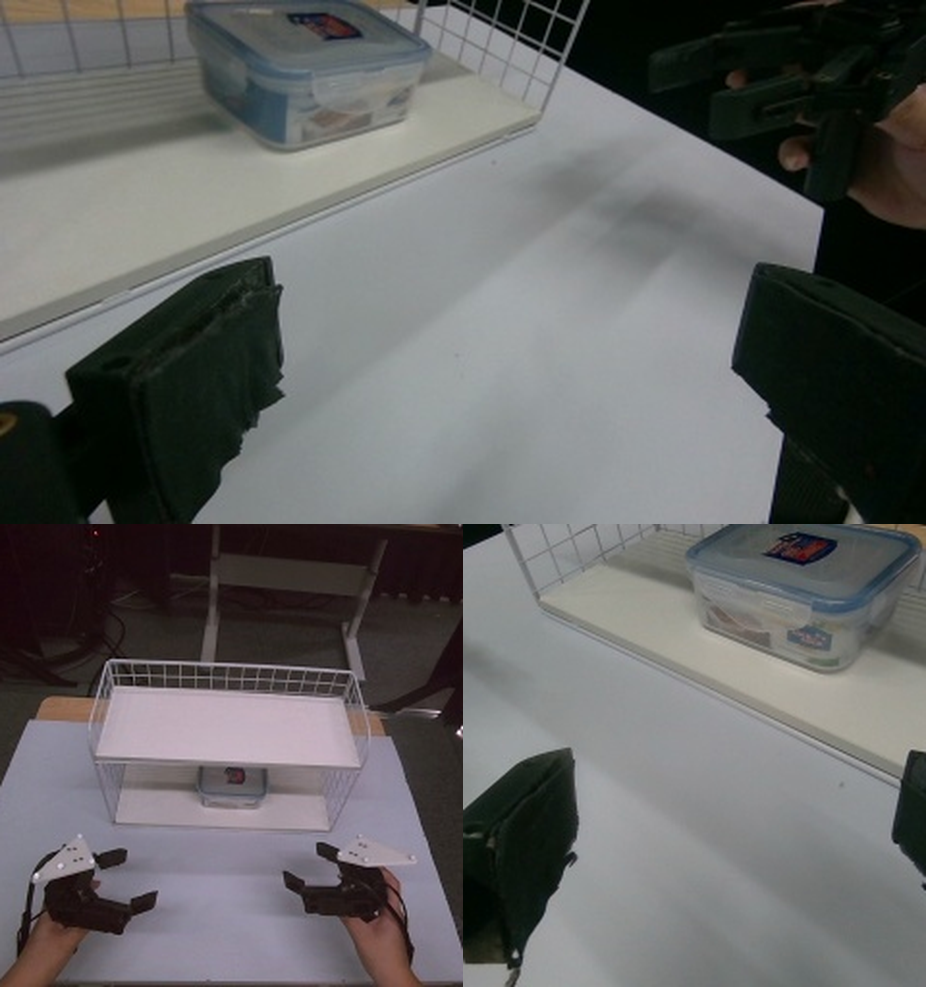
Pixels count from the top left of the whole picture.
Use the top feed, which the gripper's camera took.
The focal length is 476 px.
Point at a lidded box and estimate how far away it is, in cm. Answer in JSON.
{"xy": [305, 66], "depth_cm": 23.9}
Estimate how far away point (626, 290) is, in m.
0.288
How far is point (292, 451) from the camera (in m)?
0.167
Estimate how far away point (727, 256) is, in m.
0.352
